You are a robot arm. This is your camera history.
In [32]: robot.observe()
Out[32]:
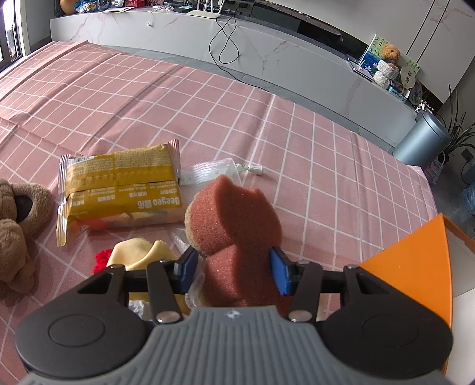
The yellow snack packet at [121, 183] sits 16.4 cm from the camera.
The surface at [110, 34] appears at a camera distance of 116.3 cm.
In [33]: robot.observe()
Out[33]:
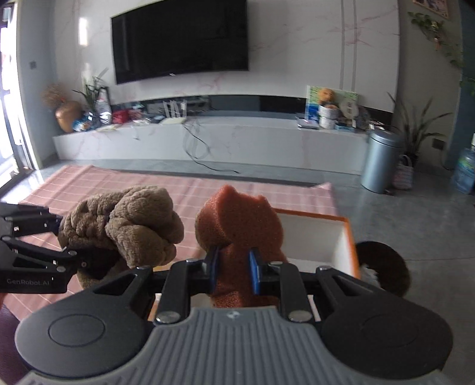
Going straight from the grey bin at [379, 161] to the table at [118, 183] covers 143.8 cm.
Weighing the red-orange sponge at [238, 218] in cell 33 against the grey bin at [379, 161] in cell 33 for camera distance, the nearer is the red-orange sponge.
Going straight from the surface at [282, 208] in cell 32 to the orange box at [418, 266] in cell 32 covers 14.7 cm.
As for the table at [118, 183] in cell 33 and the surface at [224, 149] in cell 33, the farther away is the surface at [224, 149] in cell 33.
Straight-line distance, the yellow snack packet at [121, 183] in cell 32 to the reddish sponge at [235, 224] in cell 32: 10.3 cm.
